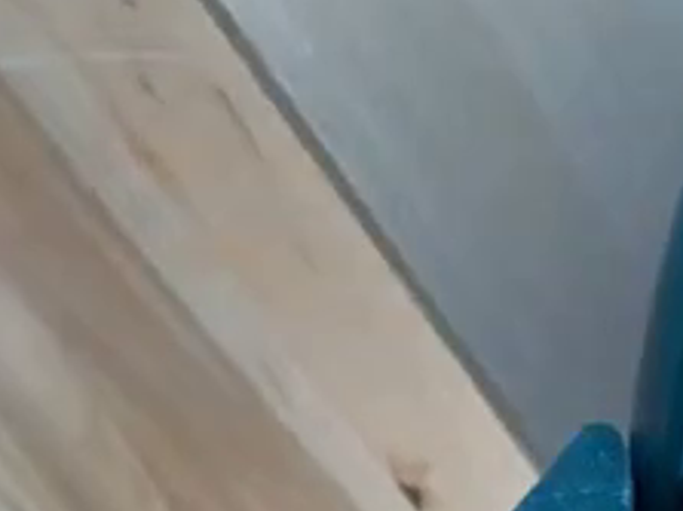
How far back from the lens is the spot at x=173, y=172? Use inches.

10.2 inches

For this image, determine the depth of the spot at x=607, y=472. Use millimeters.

85 millimeters

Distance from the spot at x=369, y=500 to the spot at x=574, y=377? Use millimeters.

172 millimeters

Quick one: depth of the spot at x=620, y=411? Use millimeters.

131 millimeters

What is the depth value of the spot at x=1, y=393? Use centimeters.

26.0 centimeters

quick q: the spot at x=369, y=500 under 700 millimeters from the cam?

yep

